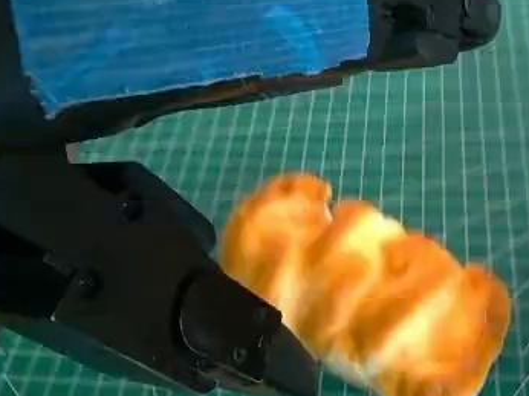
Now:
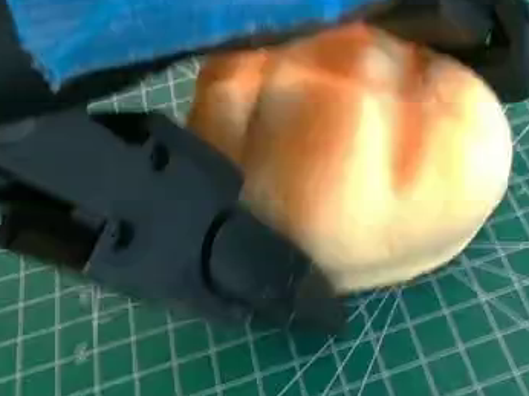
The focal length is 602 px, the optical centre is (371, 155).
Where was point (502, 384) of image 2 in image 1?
out of view
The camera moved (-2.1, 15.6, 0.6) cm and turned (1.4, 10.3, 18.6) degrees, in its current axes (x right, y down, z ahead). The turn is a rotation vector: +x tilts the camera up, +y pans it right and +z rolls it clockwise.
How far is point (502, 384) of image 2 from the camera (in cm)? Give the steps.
In image 1: out of view, so can't triangulate
Estimated depth ≈ 13.7 cm
